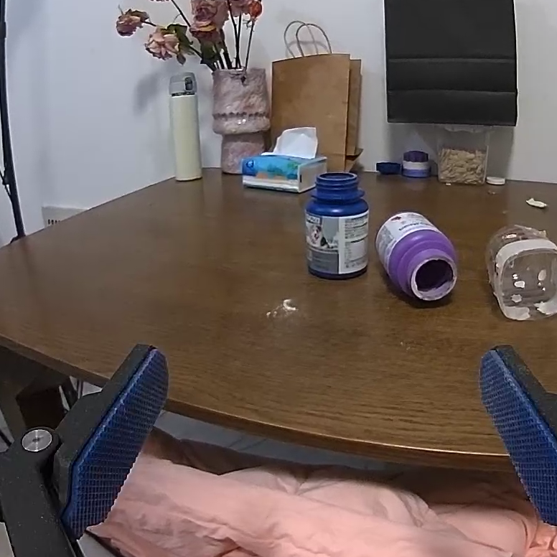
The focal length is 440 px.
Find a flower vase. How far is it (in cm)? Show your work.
Location: (241, 112)
Opposite edges: (213, 122), (269, 120)
Span in the image = √((269 − 213)² + (122 − 120)²) = 56 px
Actual span ≈ 12.4 cm
Depth = focal length × actual span ÷ span in the image = 440 × 12.4 ÷ 56 = 97.4 cm
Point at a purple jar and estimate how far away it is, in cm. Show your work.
Location: (420, 260)
Opposite edges: (392, 281), (441, 233)
Span in the image = √((441 − 392)² + (281 − 233)²) = 69 px
Actual span ≈ 6.0 cm
Depth = focal length × actual span ÷ span in the image = 440 × 6.0 ÷ 69 = 38.3 cm
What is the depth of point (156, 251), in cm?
51.8
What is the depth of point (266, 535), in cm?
22.2
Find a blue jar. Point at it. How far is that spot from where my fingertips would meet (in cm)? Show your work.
Where the fingertips would meet: pixel (327, 347), depth ≈ 12.9 cm
Blue jar: pixel (336, 212), depth ≈ 41.2 cm
Forward = object depth − fingertip depth = 41.2 − 12.9 = 28.3 cm
Right of the fingertips ≈ 1.1 cm
Down from the fingertips ≈ -4.9 cm
Total distance = √(forward² + right² + down²) = √(28.3² + 1.1² + (-4.9)²) = 28.7 cm
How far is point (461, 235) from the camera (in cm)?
55.0
